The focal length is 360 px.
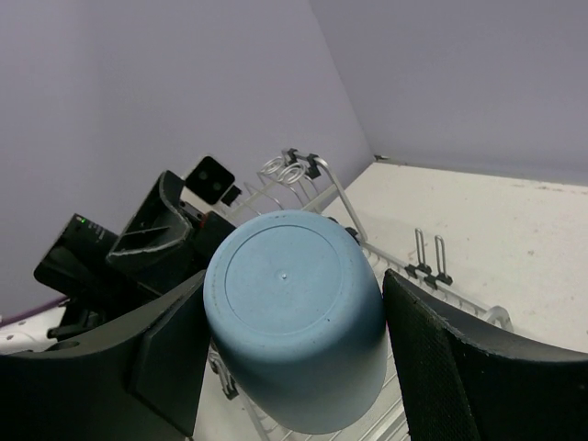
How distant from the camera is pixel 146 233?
0.274m

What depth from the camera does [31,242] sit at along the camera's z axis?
2.051ft

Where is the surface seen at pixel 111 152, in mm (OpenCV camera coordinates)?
(-347, -136, 656)

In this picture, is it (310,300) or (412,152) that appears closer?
(310,300)

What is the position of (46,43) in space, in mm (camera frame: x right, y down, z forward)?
(-406, -291, 569)

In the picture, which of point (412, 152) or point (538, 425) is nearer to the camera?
point (538, 425)

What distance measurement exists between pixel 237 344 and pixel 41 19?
0.698 meters

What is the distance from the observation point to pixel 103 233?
35.1 centimetres

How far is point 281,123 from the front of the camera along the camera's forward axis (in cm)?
82.6

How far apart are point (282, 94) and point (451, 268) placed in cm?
51.8

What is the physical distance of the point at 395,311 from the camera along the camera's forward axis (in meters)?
0.122

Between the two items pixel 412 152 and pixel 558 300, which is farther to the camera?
pixel 412 152

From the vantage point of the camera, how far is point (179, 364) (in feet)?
0.333

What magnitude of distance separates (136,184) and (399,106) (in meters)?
0.575

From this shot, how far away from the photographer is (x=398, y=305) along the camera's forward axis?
119 mm

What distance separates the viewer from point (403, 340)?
0.114m

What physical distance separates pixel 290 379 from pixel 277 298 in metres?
0.024

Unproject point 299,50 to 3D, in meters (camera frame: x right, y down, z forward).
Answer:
(-0.003, -0.396, 0.808)

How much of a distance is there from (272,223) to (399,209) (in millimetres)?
669

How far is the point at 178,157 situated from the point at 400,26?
489 millimetres

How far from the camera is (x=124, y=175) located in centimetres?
67.7

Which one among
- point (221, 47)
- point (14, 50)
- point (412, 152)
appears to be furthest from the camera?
point (412, 152)

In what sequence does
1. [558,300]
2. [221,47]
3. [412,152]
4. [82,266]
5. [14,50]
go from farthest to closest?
[412,152] → [221,47] → [14,50] → [558,300] → [82,266]
